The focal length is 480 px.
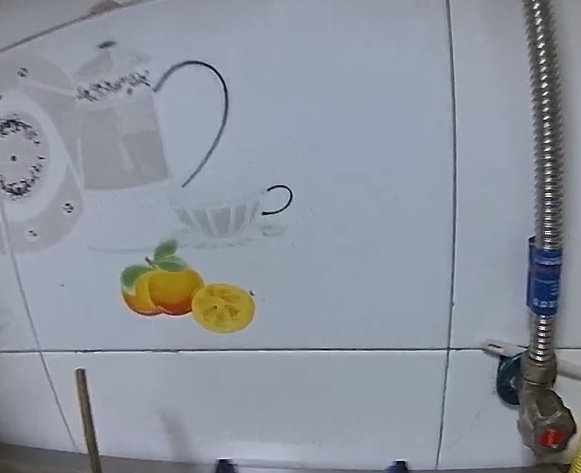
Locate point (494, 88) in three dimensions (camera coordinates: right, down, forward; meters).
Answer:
(0.119, -0.095, 0.263)

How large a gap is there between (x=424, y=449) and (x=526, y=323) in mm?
128

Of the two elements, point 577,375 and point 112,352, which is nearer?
point 577,375

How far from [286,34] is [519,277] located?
0.692ft

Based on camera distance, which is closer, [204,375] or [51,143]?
[51,143]

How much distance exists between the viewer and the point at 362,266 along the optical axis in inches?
12.03

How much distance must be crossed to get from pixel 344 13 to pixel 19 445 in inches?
18.97

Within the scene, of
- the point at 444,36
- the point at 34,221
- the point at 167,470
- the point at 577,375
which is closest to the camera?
the point at 444,36

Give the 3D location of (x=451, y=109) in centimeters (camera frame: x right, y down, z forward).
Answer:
(9.4, -8.0, 27.1)

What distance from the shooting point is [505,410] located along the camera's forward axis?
1.035 feet

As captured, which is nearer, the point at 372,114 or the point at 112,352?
the point at 372,114

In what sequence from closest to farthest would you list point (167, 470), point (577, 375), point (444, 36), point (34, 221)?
point (444, 36) < point (577, 375) < point (34, 221) < point (167, 470)

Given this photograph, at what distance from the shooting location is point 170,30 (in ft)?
0.931

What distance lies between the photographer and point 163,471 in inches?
14.35

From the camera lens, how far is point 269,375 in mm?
338

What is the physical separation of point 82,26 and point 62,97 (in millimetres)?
53

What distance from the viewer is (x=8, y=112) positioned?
1.028ft

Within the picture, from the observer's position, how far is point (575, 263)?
0.913ft

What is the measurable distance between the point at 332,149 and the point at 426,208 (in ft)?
0.221

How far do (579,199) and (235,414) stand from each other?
295 millimetres

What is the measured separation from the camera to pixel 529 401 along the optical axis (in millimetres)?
257

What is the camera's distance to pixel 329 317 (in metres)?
0.319

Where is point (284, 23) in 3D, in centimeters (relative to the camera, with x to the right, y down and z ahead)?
(-0.4, -13.1, 27.3)
